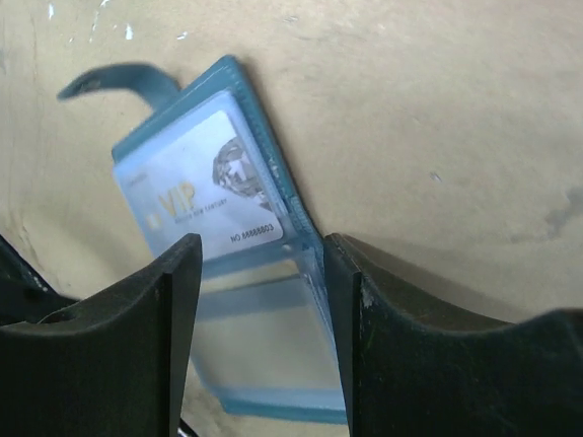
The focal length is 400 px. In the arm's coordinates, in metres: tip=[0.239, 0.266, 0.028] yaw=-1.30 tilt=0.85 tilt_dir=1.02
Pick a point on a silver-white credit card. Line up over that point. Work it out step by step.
Silver-white credit card: at (199, 184)
Going straight down, the gripper lands at: (281, 231)
Error right in the picture: about -0.041 m
Error up in the picture: about 0.013 m
Picture right, in the arm's axes = (cos(yaw), sin(yaw)) = (cos(-1.30), sin(-1.30)) = (0.267, -0.964)
Picture up, in the arm's axes = (-sin(yaw), cos(yaw)) = (0.964, 0.267)
Move = error right * picture right + error up * picture up = -0.041 * (0.267, -0.964) + 0.013 * (0.964, 0.267) = (0.002, 0.043) m
New position = tip + move = (0.239, 0.266) + (0.002, 0.043) = (0.241, 0.309) m
Distance to move = sqrt(0.002^2 + 0.043^2) = 0.043 m
Lined up before moving (within 0.02 m)? 0.043 >= 0.02, so no
